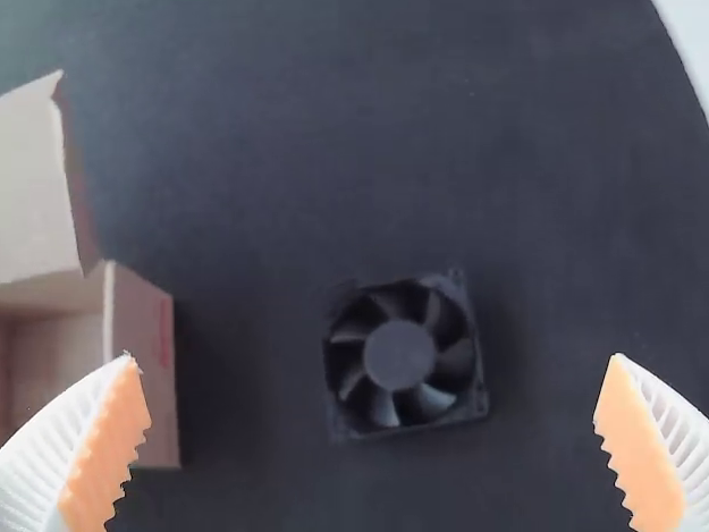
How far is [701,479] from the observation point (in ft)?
0.276

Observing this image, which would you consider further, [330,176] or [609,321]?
[330,176]

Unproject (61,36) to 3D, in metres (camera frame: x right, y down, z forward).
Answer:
(-0.328, -0.258, 0.578)

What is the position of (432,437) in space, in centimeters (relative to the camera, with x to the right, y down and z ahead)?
(4.8, 10.6, 37.5)

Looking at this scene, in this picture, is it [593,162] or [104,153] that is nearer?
[593,162]

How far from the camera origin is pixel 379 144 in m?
0.450

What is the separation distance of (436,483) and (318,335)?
12.5cm

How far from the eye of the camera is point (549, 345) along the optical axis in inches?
14.95

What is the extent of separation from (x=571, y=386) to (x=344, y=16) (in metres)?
0.351

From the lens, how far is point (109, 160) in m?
0.497

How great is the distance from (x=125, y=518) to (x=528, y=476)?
28.2 cm

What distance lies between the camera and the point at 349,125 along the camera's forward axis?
46.0cm

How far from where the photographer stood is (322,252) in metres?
0.430

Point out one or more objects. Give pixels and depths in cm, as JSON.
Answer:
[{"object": "fan", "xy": [406, 357], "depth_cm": 36.2}]

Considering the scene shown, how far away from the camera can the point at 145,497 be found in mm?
395

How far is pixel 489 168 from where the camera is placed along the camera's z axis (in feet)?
1.403

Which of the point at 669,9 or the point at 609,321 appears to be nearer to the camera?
the point at 609,321

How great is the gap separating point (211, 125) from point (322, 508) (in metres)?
0.307
